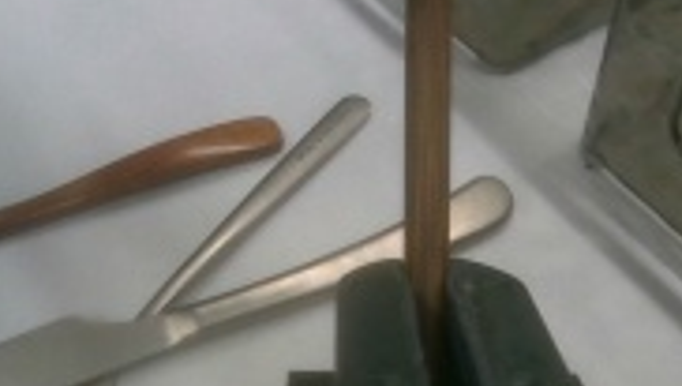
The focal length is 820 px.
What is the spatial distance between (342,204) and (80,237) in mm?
86

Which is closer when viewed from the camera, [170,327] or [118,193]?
[170,327]

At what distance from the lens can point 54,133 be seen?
299mm

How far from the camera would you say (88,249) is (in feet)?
0.87

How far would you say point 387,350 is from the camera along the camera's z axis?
0.257 ft

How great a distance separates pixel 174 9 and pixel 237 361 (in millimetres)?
166

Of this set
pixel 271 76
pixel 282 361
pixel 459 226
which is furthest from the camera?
pixel 271 76

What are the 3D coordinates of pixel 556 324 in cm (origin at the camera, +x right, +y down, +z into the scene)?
(6.3, 3.9, 23.6)

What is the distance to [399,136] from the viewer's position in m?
0.29

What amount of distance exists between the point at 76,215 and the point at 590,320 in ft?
0.55

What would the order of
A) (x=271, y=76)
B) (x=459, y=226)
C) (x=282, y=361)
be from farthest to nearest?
(x=271, y=76)
(x=459, y=226)
(x=282, y=361)

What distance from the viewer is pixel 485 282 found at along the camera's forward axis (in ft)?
0.30

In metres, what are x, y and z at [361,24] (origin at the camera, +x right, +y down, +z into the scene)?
(0.008, -0.065, 0.327)

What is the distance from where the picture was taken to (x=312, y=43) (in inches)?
12.66

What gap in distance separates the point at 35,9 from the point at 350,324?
0.994 feet

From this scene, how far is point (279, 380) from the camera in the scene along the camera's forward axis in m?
0.23

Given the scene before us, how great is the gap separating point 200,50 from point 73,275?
108mm

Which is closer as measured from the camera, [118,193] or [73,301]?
[73,301]

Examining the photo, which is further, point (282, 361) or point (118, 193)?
point (118, 193)

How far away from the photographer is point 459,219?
10.08 inches

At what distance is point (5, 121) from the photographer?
0.30 metres

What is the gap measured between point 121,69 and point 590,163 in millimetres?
177

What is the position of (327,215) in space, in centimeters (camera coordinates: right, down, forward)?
(-0.4, 0.8, 26.7)
